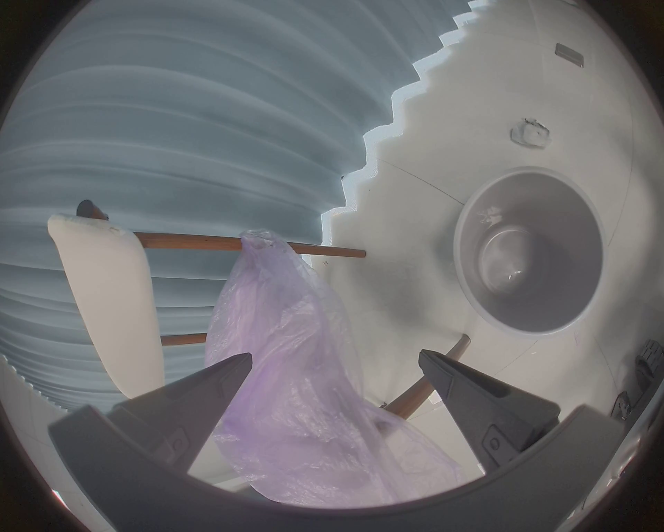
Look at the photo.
Which of the spot at pixel (347, 168) and the spot at pixel (232, 324) is at the greater distance from the camera?
(1) the spot at pixel (347, 168) (2) the spot at pixel (232, 324)
Answer: 1
distance camera the spot at pixel (343, 178)
(1) 48.4 cm (2) 19.6 cm (3) 76.0 cm (4) 30.8 cm
Answer: 3
I'd like to know which is nearer the camera: the spot at pixel (352, 111) or the spot at pixel (354, 197).
(1) the spot at pixel (354, 197) (2) the spot at pixel (352, 111)
Answer: 2
